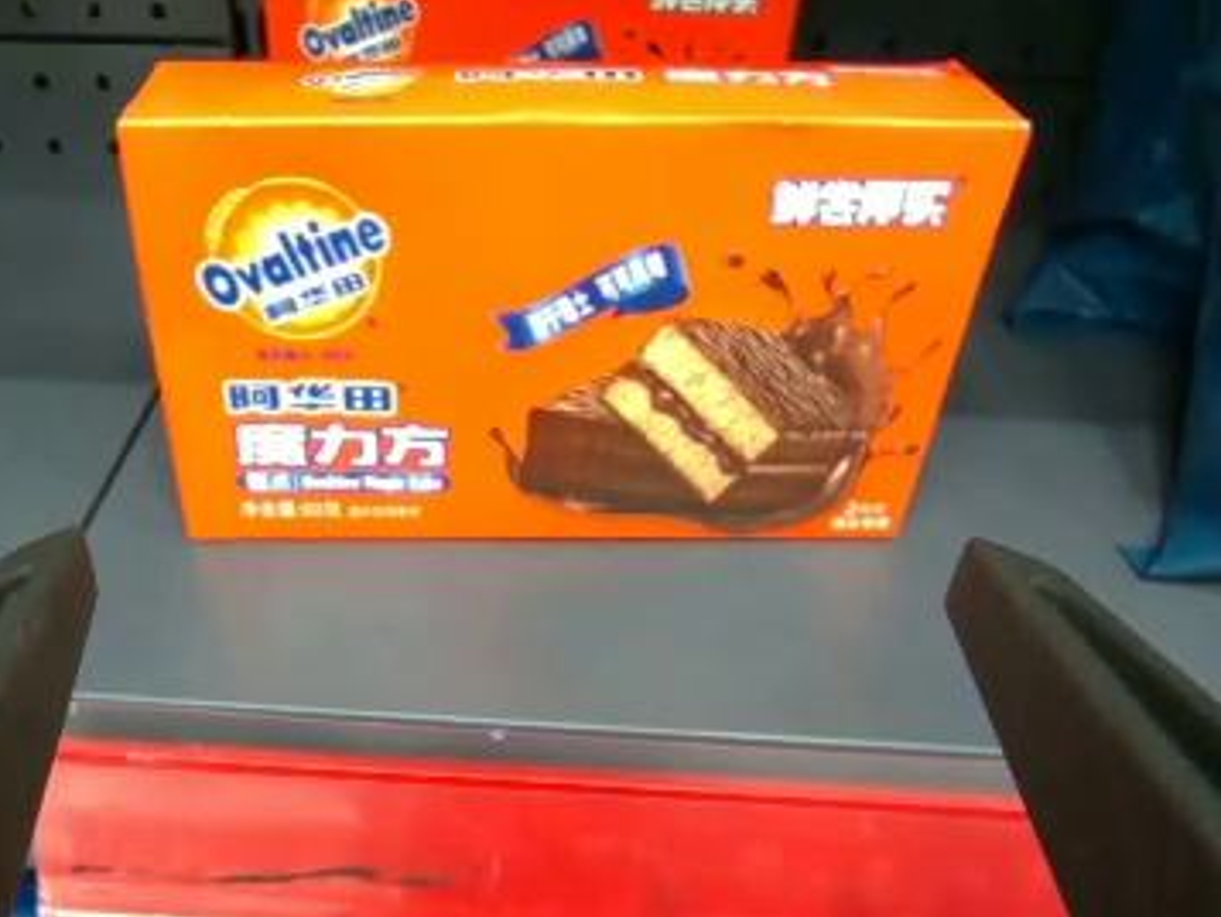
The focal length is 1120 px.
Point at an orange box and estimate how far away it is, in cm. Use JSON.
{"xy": [559, 299], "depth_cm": 24.5}
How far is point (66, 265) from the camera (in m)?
0.411
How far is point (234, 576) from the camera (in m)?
0.273
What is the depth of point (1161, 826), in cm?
8.7
